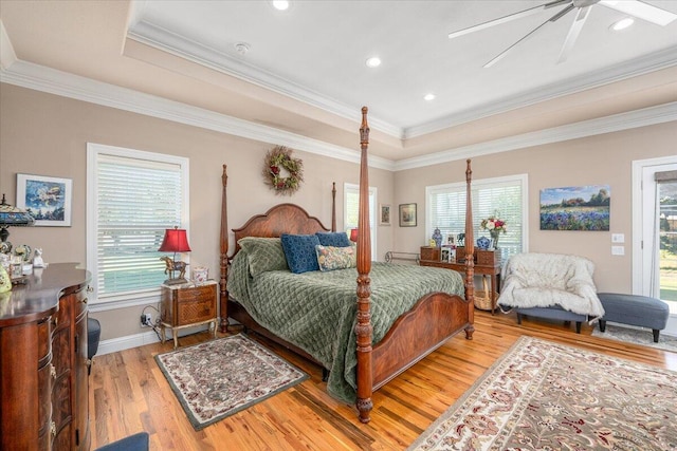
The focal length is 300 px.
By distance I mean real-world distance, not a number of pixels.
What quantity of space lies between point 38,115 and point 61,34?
37.7 inches

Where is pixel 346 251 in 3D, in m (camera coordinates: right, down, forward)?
(0.10, 0.35, 3.97)

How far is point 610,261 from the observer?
400 cm

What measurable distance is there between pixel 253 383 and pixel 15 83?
3378mm

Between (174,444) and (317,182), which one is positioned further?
(317,182)

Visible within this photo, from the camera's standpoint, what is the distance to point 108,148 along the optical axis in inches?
122

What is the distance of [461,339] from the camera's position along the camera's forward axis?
3.63 metres

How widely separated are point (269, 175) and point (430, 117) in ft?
8.69

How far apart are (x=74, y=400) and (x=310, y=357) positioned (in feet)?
5.23

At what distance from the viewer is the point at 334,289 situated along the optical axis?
8.30 feet

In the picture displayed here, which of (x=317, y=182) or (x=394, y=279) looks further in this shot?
(x=317, y=182)

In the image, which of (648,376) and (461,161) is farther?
(461,161)

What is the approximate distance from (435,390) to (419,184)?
4229 millimetres

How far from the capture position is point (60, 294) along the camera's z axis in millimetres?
1337

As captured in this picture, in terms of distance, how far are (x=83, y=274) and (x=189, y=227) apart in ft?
6.39

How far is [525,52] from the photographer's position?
2973 mm

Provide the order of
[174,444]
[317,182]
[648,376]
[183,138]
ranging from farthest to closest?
[317,182] → [183,138] → [648,376] → [174,444]

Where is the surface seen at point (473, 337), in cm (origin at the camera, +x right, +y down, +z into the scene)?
(165, 137, 369)

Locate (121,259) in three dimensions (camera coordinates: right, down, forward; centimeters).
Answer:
(-235, 37, 326)

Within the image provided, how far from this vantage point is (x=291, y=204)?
461 cm

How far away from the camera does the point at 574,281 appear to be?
3.96m

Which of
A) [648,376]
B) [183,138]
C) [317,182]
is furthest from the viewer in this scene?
[317,182]

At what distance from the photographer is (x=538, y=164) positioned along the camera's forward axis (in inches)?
180
